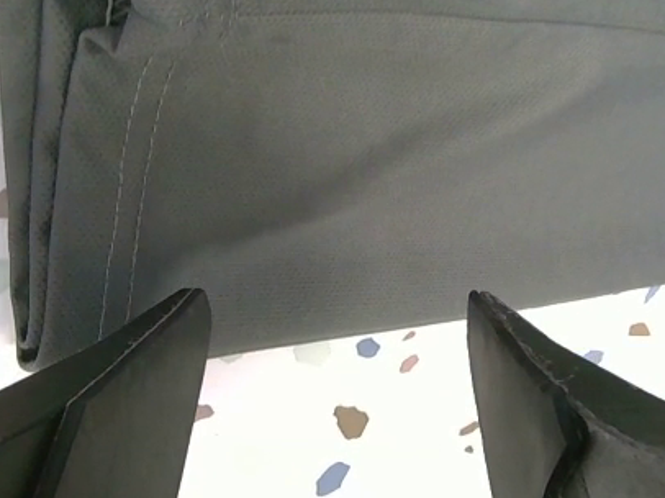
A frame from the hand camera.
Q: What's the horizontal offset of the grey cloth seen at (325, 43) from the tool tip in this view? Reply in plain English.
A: Should be 0.3 cm left.
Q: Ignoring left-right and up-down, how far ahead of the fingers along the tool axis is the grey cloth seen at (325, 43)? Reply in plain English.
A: It's 5.5 cm.
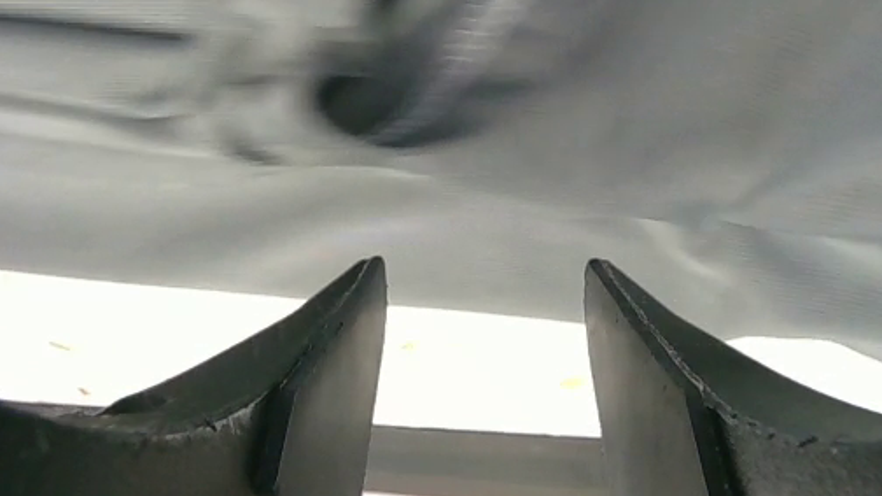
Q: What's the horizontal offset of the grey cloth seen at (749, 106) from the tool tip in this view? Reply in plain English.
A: Should be 5.8 cm right.
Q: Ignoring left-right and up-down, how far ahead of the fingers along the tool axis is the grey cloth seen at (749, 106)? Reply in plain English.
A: It's 2.7 cm.
